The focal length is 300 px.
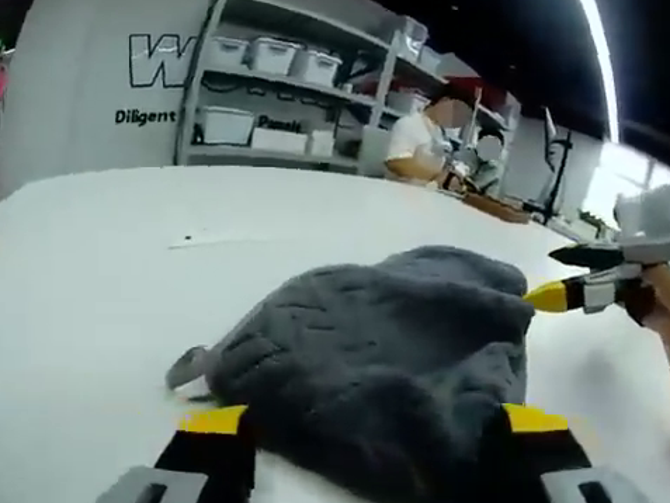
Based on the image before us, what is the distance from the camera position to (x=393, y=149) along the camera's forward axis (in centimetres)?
139.7

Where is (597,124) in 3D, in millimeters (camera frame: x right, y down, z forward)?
(4542, -2483, 3402)

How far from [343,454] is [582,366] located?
0.29m

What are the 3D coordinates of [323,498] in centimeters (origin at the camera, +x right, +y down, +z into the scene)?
(-0.9, 11.0, 10.1)

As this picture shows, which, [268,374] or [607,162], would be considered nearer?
[268,374]

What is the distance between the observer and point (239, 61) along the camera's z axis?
1723 millimetres

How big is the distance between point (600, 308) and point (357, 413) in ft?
0.82

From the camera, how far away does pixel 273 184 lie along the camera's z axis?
0.71m

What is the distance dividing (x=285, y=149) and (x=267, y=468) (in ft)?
7.97

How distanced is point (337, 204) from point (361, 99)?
202.9cm

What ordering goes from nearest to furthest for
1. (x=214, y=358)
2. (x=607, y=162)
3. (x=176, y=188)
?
(x=214, y=358) → (x=176, y=188) → (x=607, y=162)

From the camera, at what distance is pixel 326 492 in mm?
104

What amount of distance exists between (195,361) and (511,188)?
20.026 ft

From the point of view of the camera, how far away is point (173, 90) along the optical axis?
1.89m

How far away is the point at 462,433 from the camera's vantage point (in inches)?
4.19

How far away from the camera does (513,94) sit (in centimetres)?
430.4

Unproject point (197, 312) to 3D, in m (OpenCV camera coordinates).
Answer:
(-0.108, 0.045, 0.212)

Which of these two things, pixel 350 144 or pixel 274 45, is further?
pixel 350 144

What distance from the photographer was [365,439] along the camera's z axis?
11.5cm

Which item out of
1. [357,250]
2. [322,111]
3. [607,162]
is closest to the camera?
[357,250]

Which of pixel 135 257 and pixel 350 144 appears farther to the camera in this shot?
pixel 350 144

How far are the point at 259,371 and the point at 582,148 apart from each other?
6.17 metres

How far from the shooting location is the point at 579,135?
384.6 cm
